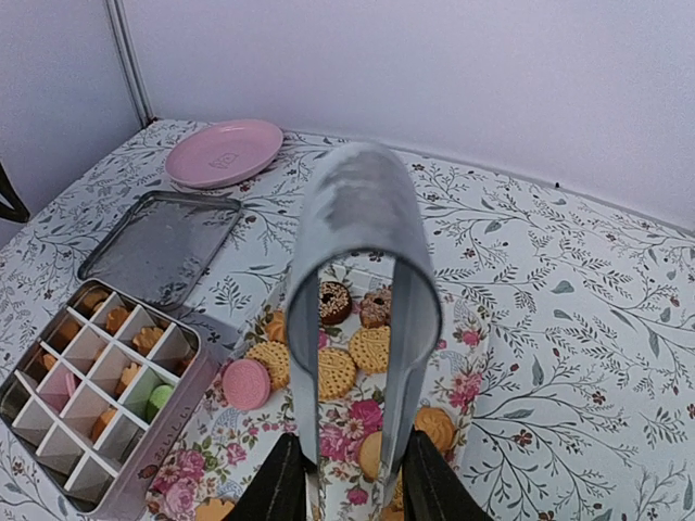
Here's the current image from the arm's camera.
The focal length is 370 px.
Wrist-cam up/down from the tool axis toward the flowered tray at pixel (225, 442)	down
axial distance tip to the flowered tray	12 cm
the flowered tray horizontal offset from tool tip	10 cm left
